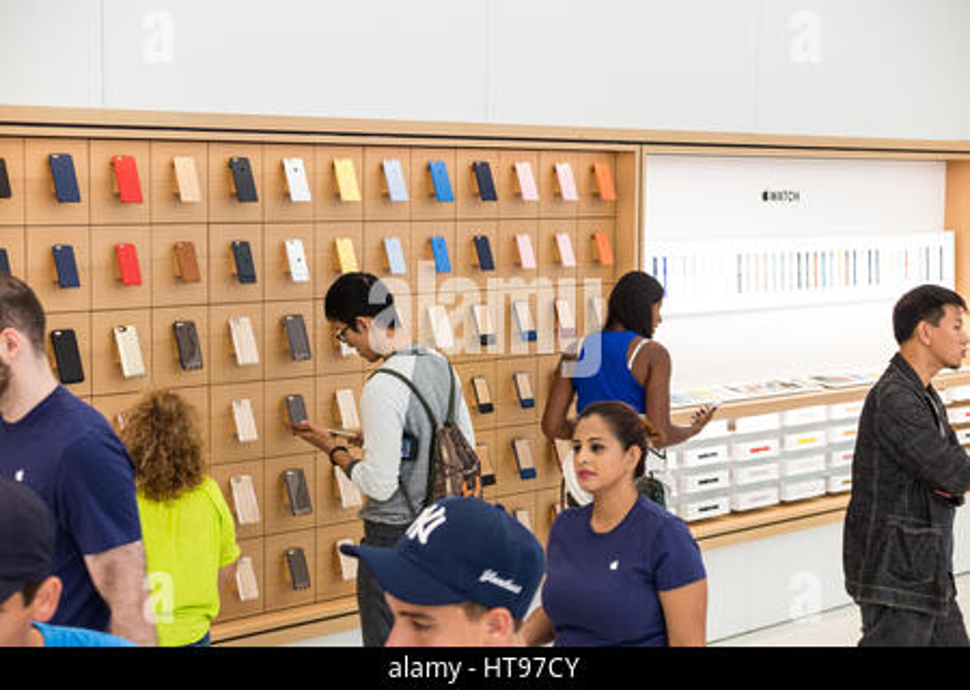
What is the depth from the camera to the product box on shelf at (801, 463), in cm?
729.7
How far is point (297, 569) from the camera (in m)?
5.367
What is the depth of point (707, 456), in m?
6.754
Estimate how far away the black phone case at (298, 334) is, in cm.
524.6
